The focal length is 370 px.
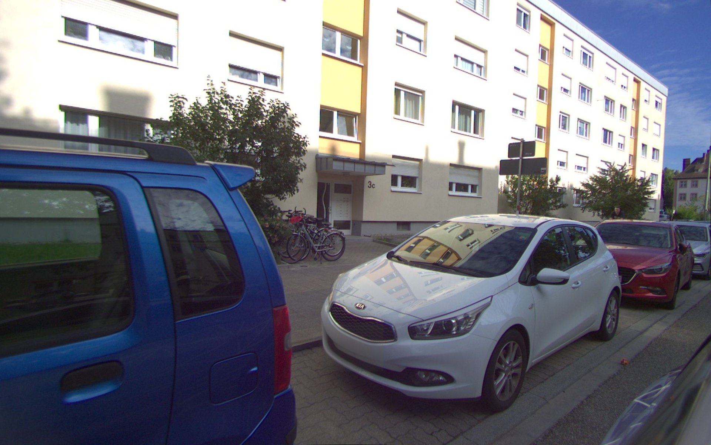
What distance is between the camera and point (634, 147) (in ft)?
123

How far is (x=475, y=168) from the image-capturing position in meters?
17.8

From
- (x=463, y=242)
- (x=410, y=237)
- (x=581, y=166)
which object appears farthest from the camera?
(x=581, y=166)

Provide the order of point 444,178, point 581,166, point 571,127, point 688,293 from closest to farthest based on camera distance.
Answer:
point 688,293 → point 444,178 → point 571,127 → point 581,166

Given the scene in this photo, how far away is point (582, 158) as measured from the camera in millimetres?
30181

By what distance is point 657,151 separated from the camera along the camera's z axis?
41.6 metres

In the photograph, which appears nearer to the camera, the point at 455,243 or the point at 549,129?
the point at 455,243

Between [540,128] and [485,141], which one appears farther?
[540,128]

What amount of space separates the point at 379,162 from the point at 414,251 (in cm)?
851

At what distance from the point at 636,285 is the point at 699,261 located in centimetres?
376

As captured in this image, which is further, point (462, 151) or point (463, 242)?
point (462, 151)

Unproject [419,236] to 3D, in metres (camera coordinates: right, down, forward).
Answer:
(0.81, 0.21, 4.35)

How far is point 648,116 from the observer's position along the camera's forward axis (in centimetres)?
3875

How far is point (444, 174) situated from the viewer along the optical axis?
639 inches

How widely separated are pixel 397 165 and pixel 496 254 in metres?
10.6

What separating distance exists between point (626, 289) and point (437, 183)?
33.4 ft

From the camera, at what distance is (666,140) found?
42123mm

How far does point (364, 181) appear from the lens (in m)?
13.7

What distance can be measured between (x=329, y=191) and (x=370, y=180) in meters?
1.60

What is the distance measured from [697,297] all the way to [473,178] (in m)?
11.1

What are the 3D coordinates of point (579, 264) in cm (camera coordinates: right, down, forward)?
(241, 46, 387)

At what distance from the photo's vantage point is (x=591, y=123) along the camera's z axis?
30.9m

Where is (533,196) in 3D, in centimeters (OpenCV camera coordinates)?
(1071, -123, 2161)
